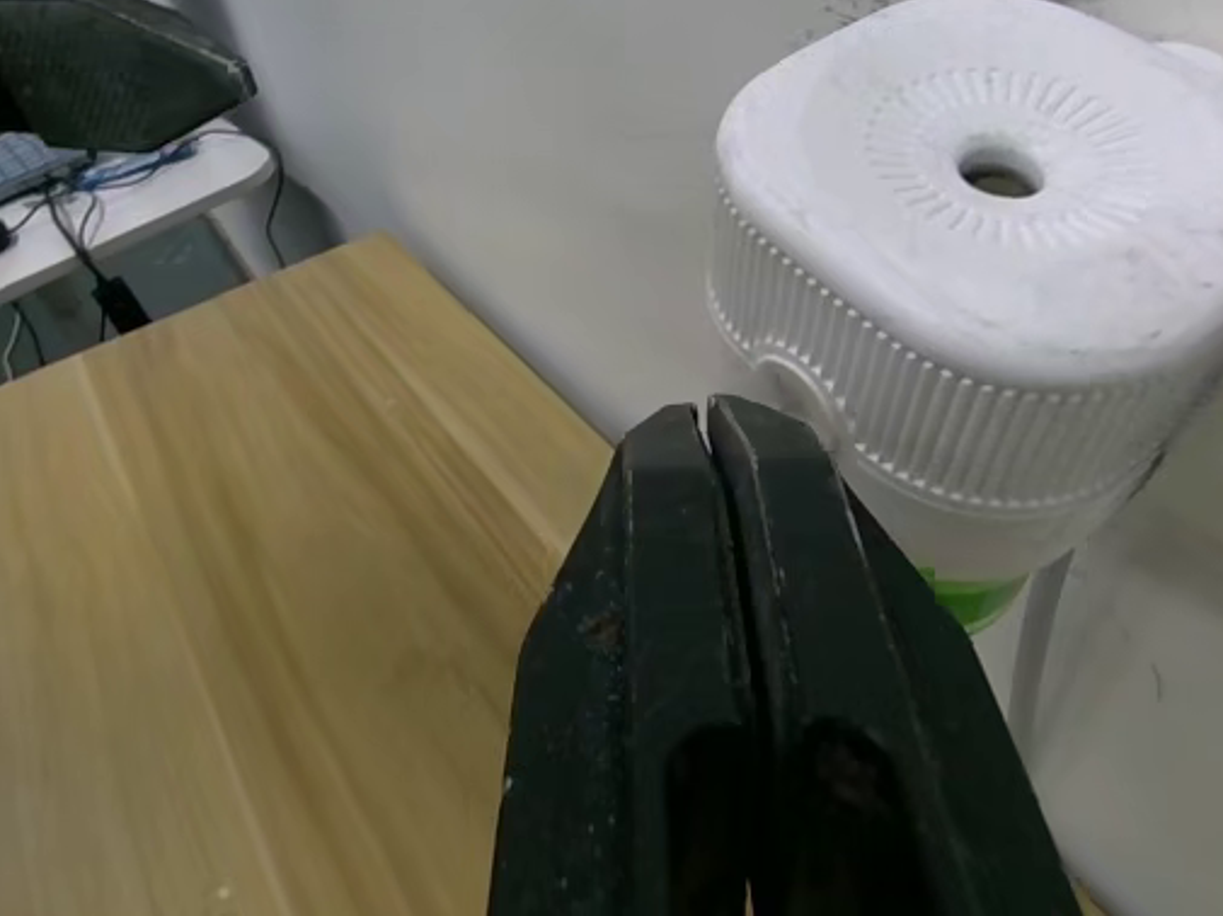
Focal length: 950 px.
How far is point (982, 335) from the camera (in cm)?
8.5
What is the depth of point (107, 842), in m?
0.32
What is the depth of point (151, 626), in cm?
39.3
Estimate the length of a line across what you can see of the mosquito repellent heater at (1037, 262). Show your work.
Physical span: about 6.0 cm
Opposite edges: (842, 29), (1178, 430)
Apparent span = sqrt((1178 - 842)^2 + (430 - 29)^2) = 523 px
